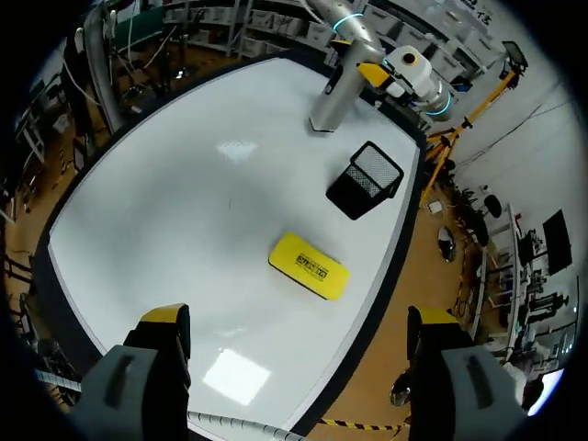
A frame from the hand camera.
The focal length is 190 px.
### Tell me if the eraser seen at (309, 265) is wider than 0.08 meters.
Nope.

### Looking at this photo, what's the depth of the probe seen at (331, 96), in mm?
250 millimeters.

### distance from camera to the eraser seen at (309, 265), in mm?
I'd say 253 millimeters.

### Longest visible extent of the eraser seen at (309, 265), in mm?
About 111 millimeters.

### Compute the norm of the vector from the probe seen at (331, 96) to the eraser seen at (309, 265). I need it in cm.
They're about 25.5 centimeters apart.

